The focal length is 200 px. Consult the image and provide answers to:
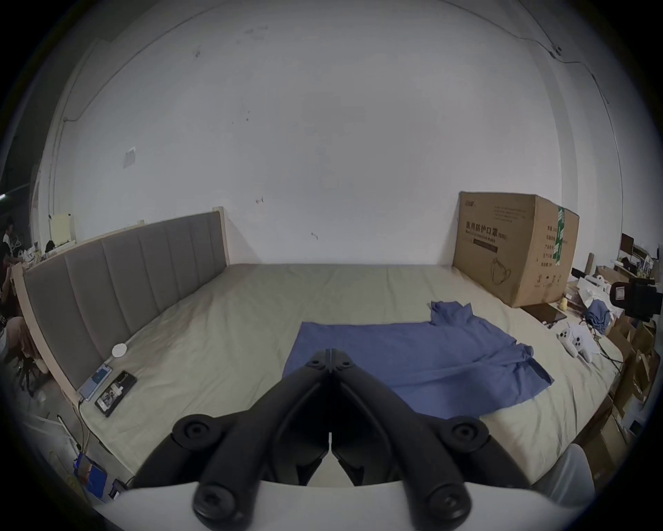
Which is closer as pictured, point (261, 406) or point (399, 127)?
point (261, 406)

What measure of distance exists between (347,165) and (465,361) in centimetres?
105.8

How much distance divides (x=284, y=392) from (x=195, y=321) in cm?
68.1

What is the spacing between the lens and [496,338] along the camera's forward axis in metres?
0.449

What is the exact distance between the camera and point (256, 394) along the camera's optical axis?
33.2 centimetres

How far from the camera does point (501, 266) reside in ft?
2.286

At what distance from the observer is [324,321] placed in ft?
1.980

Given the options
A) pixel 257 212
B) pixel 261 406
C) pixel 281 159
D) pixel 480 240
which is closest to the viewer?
pixel 261 406

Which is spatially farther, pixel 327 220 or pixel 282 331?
pixel 327 220

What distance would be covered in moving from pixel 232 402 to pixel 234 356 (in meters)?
0.147

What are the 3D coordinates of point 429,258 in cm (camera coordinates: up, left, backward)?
(4.9, -62.9, -117.2)

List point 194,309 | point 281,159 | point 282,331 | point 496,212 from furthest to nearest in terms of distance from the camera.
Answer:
point 281,159
point 496,212
point 194,309
point 282,331

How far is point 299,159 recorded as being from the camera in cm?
100.9

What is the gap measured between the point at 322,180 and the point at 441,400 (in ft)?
3.619

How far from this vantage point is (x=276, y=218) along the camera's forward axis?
1.124m

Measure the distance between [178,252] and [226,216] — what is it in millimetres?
493

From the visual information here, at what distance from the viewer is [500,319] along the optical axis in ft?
1.767

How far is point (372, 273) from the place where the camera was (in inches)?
40.03

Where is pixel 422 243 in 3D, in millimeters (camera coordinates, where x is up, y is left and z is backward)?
(145, -565, -1143)

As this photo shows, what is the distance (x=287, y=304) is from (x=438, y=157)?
116.5cm

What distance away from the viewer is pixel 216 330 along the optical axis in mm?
527

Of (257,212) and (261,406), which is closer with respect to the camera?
(261,406)

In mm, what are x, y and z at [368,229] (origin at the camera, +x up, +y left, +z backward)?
(216, -219, -1130)
